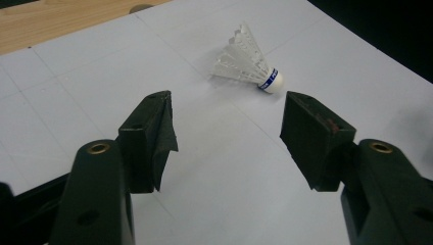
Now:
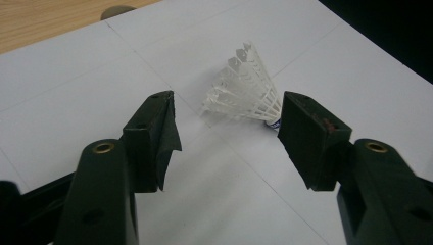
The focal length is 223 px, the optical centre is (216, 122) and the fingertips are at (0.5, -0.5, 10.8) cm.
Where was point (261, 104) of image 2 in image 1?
[255, 71]
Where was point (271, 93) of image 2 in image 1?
[261, 63]
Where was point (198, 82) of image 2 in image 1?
[206, 57]
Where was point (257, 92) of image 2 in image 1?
[251, 62]
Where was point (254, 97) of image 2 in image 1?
[249, 66]
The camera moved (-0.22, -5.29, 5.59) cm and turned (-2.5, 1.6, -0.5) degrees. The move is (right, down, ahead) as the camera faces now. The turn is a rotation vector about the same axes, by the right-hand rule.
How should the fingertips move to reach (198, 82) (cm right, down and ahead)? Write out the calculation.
In image 1: (206, 57)
Lens distortion: small
Without the rotation = (206, 57) rotated by (2.5, -1.6, 0.5) degrees = (200, 46)
Shift in y = 46 - 82 = -36 px
Pixels from centre = 46 - 122 = -76 px
Depth = (focal length × move down - pixels from centre × move ahead) / shift = (223 × (-5.29) - (-76) × 5.59) / (-36) = (-1179.67 - (-424.84)) / (-36) = -754.83 / (-36) = 21.0 cm
Right of the camera = (x - centre x) × depth / focal length = (198 - 216) × 21.0 / 223 = -1.7 cm
Down from the camera = (y - centre y) × depth / focal length = (82 - 122) × 21.0 / 223 = -3.8 cm
Offset = (right, down, depth) - fingertips = (-1.7, -3.8, 21.0) - (0.5, -0.5, 10.8) = (-2.2, -3.3, 10.2) cm
If I closed now, would that point be between the fingertips? no
